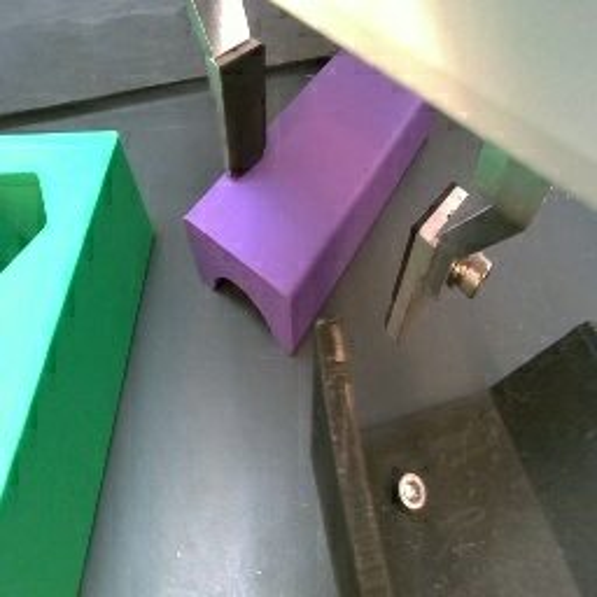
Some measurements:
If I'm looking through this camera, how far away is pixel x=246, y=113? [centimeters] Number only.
16.1

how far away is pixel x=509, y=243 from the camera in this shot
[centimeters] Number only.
19.4

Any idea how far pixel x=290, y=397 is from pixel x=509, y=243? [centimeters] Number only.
13.4

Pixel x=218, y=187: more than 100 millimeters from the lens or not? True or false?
true

